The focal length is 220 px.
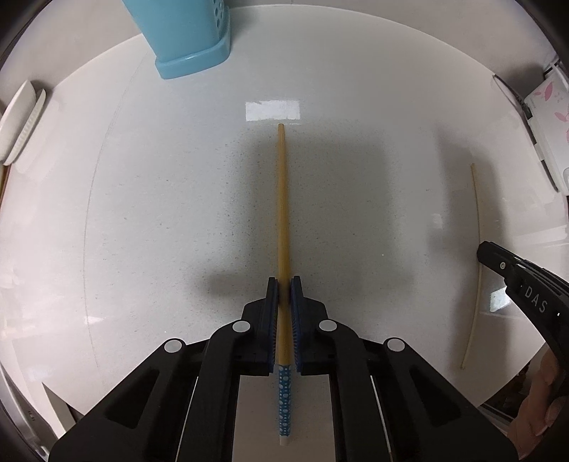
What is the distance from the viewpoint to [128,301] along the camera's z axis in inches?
5.02

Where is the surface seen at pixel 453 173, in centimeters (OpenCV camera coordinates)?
(15.5, -5.4, 14.7)

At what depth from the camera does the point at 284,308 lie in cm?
12.1

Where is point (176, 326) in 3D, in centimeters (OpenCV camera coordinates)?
(-7.1, 6.3, 12.6)

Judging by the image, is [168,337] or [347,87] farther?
[347,87]

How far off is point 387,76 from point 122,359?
14.04 inches

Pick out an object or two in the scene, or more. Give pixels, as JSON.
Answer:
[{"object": "plain chopstick", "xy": [479, 225]}]

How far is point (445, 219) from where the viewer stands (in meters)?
0.140

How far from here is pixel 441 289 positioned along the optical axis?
0.131m

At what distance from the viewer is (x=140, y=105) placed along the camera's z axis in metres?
0.154

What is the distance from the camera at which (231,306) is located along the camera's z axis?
0.129 meters

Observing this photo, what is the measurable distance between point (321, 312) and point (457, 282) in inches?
5.19

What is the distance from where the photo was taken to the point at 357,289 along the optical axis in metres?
0.132

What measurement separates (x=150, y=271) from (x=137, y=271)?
1.3 cm

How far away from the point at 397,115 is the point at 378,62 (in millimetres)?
82

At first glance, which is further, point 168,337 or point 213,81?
point 213,81

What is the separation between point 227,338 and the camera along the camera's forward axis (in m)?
0.069
